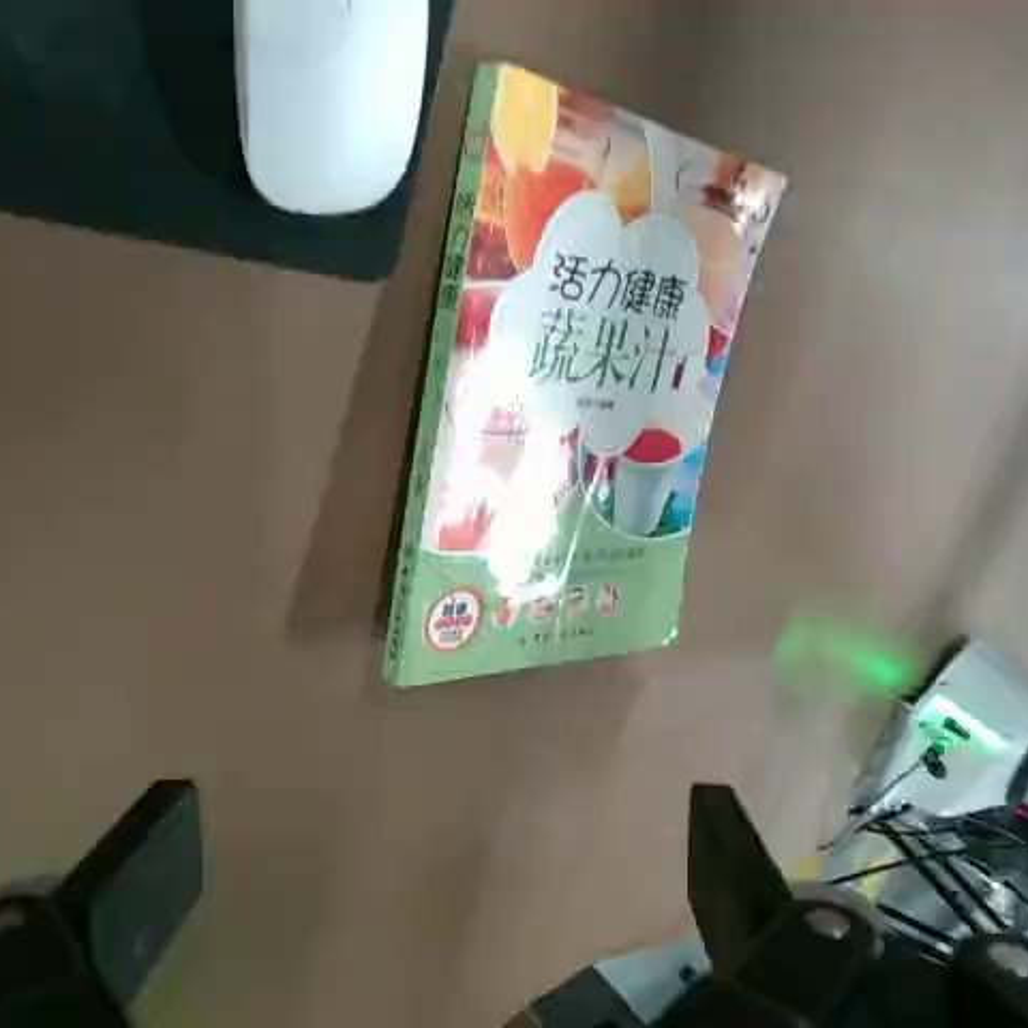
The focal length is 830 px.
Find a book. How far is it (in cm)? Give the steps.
Position in the image: (607, 234)
Edge pixels: (534, 664), (632, 114)
Size in the image = sqrt((632 - 534)^2 + (664 - 114)^2) = 559 px
Actual size: about 23.9 cm
Depth = focal length * actual size / size in the image = 830 * 23.9 / 559 = 35.5 cm
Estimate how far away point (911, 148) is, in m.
0.472
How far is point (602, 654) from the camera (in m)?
0.416
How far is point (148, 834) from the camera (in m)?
0.120
